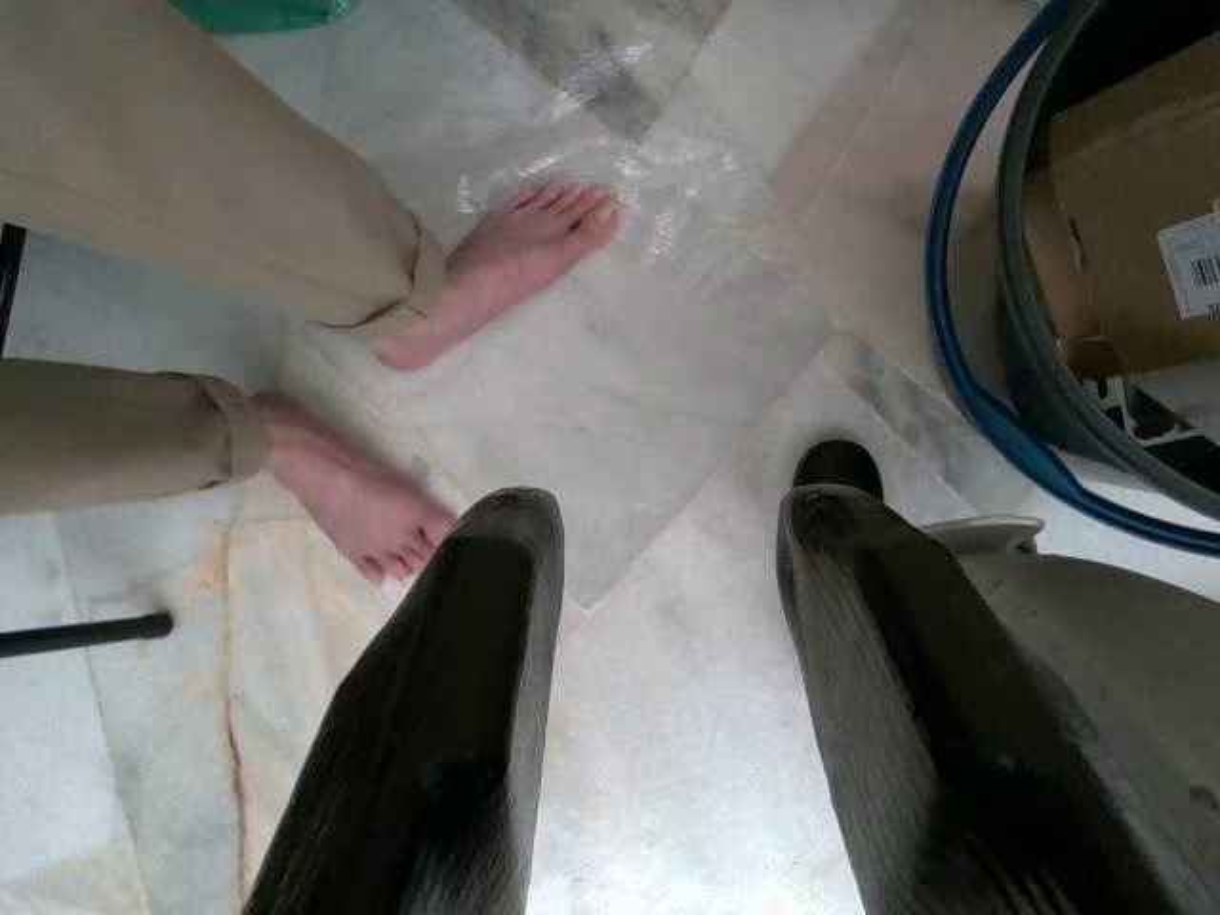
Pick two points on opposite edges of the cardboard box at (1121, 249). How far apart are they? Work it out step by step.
True size ≈ 15.3 cm
Opposite edges: (1121, 82), (1121, 372)
Size in the image = 372 - 82 = 290 px
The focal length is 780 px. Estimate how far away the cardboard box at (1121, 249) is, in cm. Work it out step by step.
Depth = focal length × true size / size in the image = 780 × 15.3 / 290 = 41.2 cm
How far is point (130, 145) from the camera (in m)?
0.299
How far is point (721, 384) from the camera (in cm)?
62.3
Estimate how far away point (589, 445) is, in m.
0.643
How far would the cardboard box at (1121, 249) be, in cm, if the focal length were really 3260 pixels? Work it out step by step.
Depth = focal length × true size / size in the image = 3260 × 15.3 / 290 = 172.0 cm
